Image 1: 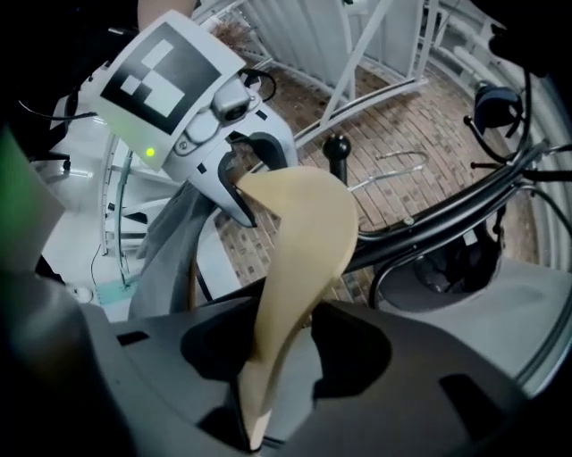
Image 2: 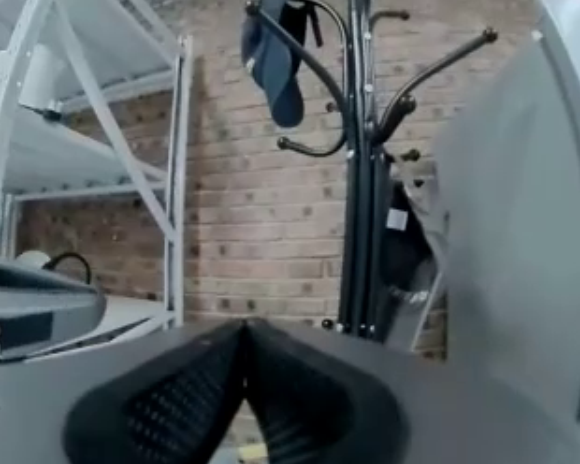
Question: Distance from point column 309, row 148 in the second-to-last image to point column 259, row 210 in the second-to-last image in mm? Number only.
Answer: 428

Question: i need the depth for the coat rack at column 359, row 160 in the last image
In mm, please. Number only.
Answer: 386

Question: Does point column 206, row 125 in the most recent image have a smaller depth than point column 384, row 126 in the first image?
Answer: no

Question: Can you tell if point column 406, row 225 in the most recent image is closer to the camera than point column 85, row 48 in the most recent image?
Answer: yes

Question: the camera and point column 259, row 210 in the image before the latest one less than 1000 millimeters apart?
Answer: yes

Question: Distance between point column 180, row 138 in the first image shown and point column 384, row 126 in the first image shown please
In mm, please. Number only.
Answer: 834

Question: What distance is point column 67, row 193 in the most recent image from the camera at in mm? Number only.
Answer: 880

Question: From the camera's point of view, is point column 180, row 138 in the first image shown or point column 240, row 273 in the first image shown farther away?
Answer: point column 240, row 273 in the first image shown

